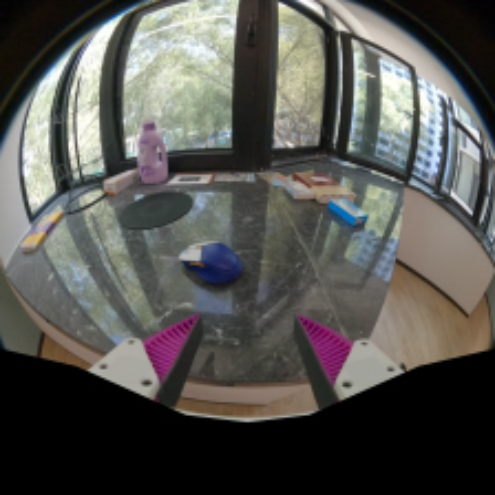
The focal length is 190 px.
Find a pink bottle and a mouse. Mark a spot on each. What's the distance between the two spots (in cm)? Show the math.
Pink bottle: pixel (151, 171), depth ≈ 61.9 cm
Mouse: pixel (213, 261), depth ≈ 29.1 cm
Gap across the image ≈ 43.3 cm
Depth gap = 61.9 − 29.1 = 32.8 cm
Total distance = √(gap across the image² + depth gap²) = √(43.3² + 32.8²) = 54.3 cm
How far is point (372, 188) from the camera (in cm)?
75.2
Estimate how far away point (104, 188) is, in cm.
58.4
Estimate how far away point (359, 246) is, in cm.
39.2
